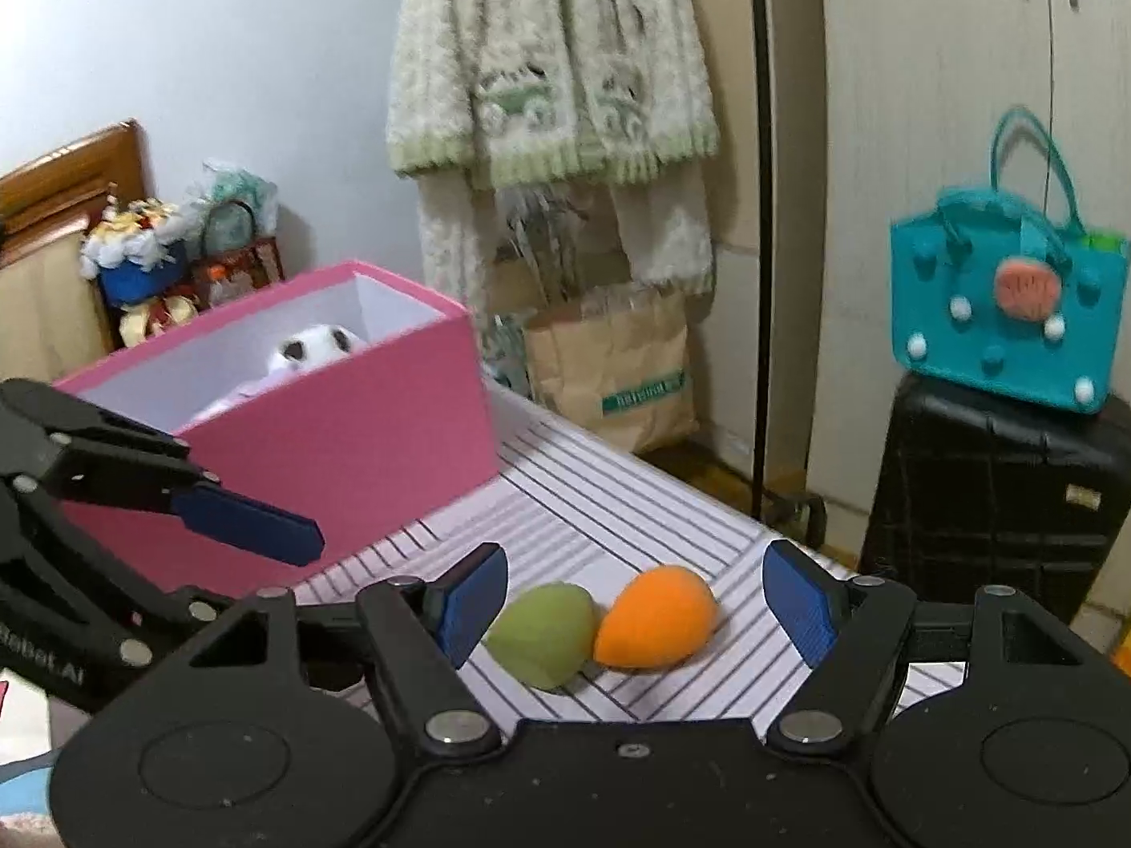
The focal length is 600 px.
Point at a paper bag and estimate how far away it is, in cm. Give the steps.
Pixel: (617, 377)
Edges: (530, 383), (690, 361)
Size in pixels = √((690 − 530)² + (383 − 361)²) = 162 px
Actual size ≈ 31.1 cm
Distance = focal length × actual size / size in pixels = 600 × 31.1 / 162 = 115.2 cm
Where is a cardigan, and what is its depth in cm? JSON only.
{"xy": [554, 26], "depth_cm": 77.1}
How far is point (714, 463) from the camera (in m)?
1.40
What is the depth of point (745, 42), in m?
0.89
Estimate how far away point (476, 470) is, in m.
0.33
